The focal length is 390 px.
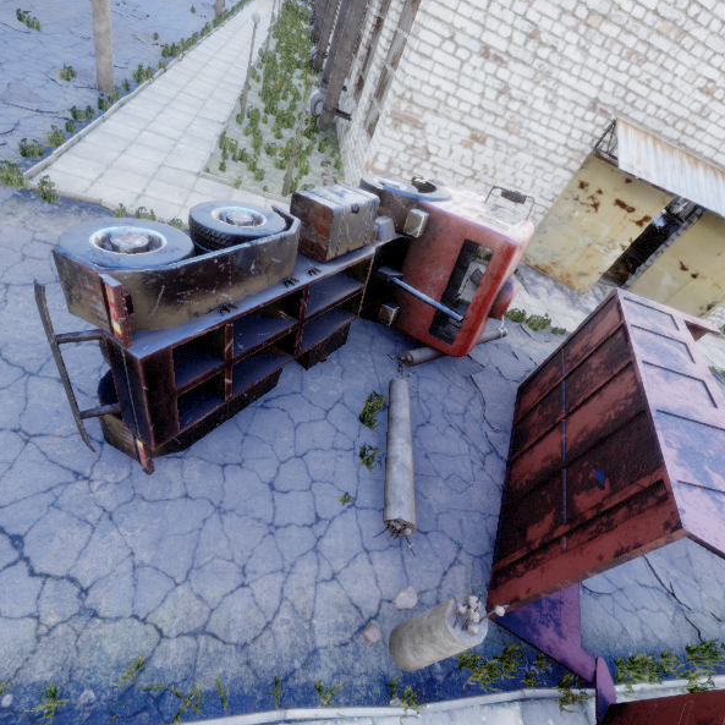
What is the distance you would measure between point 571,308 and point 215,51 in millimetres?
23646

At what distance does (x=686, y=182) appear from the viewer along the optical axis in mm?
12380

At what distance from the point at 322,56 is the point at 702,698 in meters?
32.6

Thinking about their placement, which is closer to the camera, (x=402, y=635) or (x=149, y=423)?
(x=149, y=423)

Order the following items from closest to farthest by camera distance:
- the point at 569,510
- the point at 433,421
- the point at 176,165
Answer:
the point at 569,510
the point at 433,421
the point at 176,165

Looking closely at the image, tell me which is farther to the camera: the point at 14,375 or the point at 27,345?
the point at 27,345

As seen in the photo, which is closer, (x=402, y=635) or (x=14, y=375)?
(x=402, y=635)

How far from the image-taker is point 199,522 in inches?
197

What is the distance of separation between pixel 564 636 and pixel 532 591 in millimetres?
1566

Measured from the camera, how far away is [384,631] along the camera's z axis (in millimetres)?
4941

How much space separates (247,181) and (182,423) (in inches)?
390

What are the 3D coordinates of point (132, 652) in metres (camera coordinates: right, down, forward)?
(-2.35, 2.96, 3.94)

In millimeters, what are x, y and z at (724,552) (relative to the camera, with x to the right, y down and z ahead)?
(3137, 1646, 3476)

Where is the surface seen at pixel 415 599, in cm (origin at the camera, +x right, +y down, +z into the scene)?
(70, 319, 527)

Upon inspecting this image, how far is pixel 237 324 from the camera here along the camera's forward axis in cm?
554

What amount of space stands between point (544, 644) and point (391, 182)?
8.52m

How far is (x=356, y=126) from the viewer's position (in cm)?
1529

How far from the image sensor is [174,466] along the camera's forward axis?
5367mm

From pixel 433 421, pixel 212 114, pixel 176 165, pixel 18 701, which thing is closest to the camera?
pixel 18 701

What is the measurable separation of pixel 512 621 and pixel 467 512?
1.61 m

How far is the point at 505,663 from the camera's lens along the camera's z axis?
16.9ft

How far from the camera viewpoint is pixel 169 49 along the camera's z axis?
59.2ft

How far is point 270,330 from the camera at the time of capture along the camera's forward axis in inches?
221
